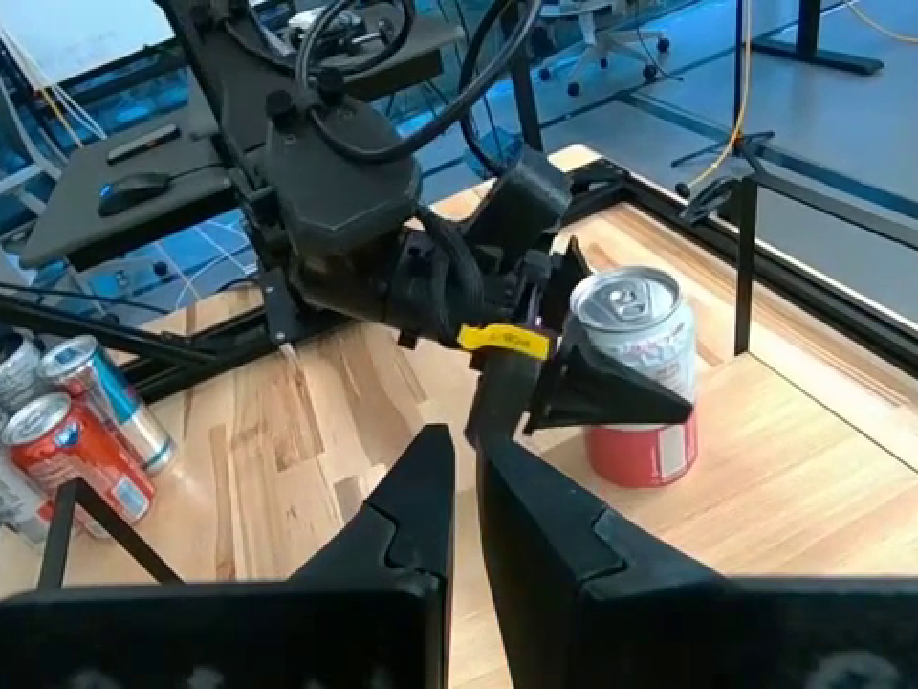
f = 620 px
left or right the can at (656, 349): Right
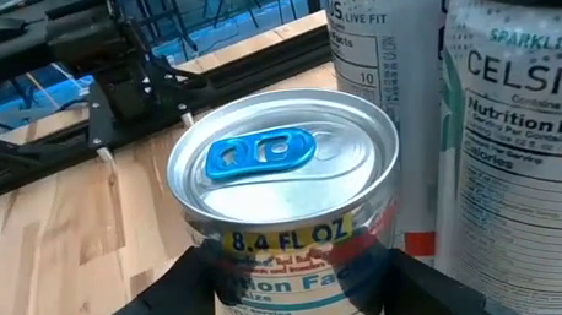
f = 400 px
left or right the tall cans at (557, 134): Right
